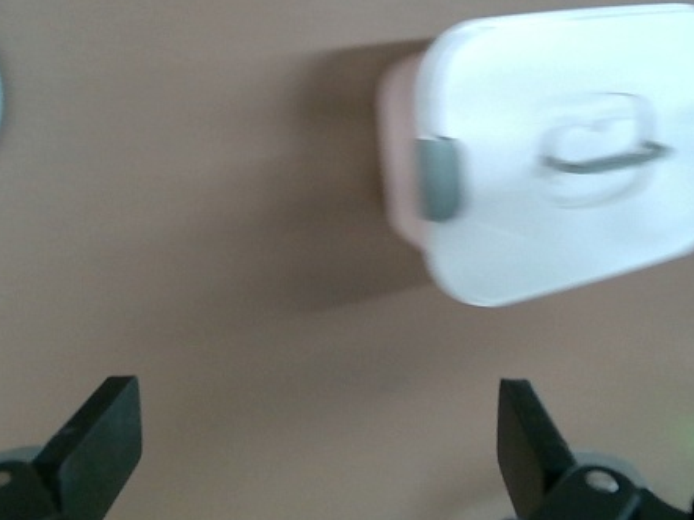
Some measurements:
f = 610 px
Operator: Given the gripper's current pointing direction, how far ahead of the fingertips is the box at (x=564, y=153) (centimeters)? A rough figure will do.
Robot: around 36 cm
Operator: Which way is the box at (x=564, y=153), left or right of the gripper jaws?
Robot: right
